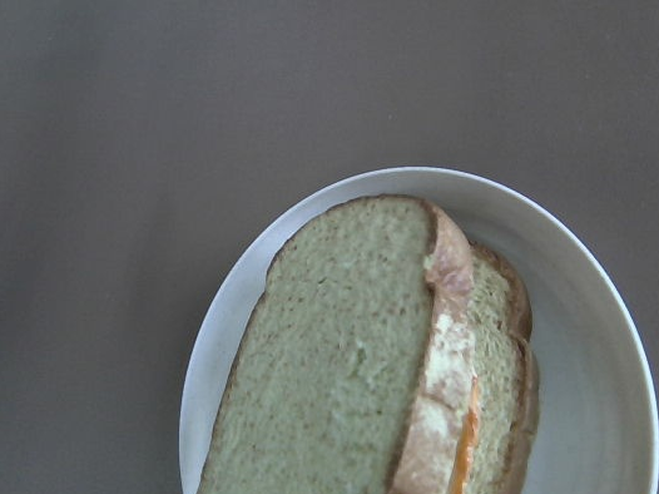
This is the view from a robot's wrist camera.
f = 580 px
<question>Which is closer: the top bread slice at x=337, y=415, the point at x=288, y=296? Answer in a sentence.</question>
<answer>Looking at the top bread slice at x=337, y=415 and the point at x=288, y=296, what sits nearer the lens is the top bread slice at x=337, y=415.</answer>
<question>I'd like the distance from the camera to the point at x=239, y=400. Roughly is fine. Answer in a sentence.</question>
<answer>In this image, the depth of the point at x=239, y=400 is roughly 21 cm.</answer>
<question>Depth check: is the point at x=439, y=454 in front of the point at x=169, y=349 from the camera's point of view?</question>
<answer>yep</answer>
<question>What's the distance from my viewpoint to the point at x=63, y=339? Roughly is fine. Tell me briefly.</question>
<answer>The camera depth at the point at x=63, y=339 is 40 cm.</answer>
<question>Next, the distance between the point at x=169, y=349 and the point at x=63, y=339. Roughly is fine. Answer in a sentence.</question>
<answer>Measured in 3D, the distance from the point at x=169, y=349 to the point at x=63, y=339 is 11 cm.</answer>
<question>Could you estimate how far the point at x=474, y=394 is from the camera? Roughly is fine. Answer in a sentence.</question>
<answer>The camera sees the point at x=474, y=394 at a depth of 19 cm.</answer>
